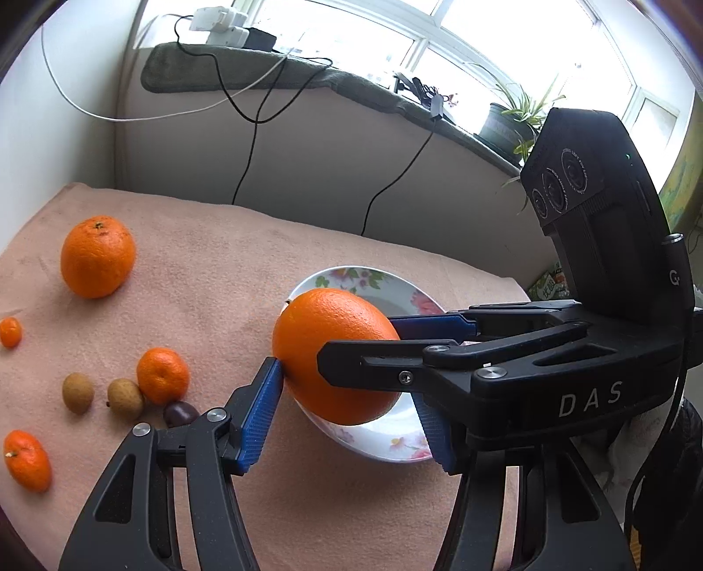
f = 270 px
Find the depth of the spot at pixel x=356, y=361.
About 9 cm.
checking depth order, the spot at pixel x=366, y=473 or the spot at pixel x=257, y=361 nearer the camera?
The spot at pixel x=366, y=473 is closer to the camera.
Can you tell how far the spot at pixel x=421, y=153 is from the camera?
Close to 44 cm.
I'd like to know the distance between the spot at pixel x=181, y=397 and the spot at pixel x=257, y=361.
That's roughly 7 cm.
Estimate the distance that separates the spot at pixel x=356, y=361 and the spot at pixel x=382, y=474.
roughly 13 cm
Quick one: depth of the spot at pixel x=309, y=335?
The spot at pixel x=309, y=335 sits about 11 cm away.
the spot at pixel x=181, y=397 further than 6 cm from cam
Yes
